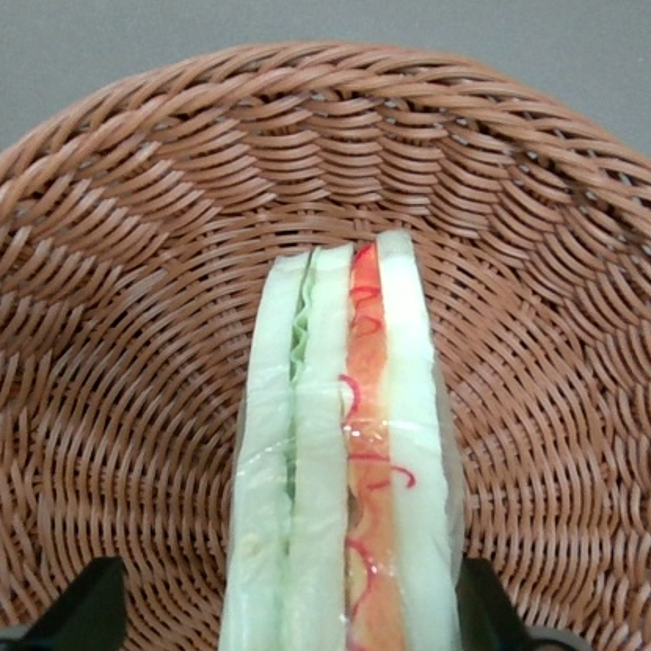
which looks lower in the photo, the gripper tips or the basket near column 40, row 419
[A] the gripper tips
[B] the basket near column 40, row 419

[A]

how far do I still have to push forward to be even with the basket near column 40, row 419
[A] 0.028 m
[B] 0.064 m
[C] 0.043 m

[B]

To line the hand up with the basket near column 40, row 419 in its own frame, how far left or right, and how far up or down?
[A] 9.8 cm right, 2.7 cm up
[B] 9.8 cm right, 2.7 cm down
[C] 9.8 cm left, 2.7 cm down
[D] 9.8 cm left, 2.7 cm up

[D]

